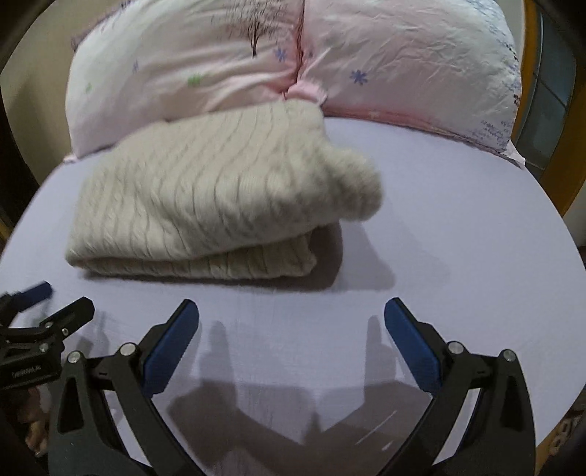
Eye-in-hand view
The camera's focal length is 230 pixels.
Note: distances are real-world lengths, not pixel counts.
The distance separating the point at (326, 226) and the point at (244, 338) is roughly 9.4 cm.
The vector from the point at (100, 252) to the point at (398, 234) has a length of 22.0 cm.
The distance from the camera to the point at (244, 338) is 11.3 cm.
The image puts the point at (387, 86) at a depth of 23.3 cm.
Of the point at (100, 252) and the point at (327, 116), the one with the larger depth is the point at (327, 116).
